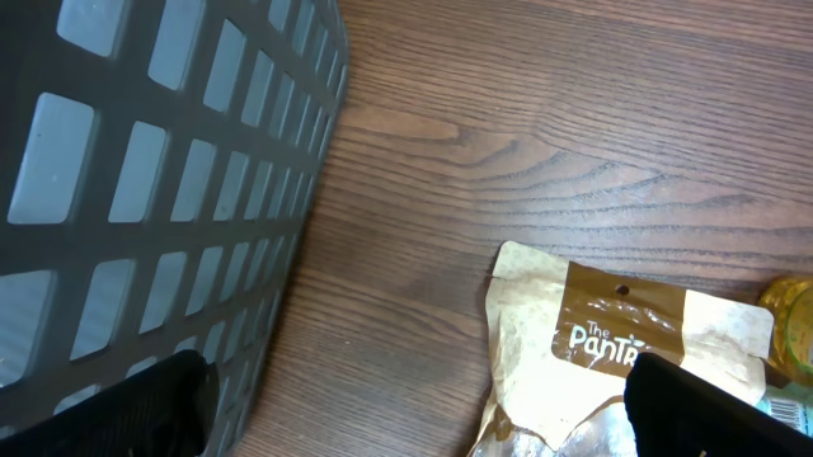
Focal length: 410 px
the bag at x=621, y=343 left-right offset ... Right by 12.2 cm
axial distance tip to the bag at x=621, y=343 ... 11.1 cm
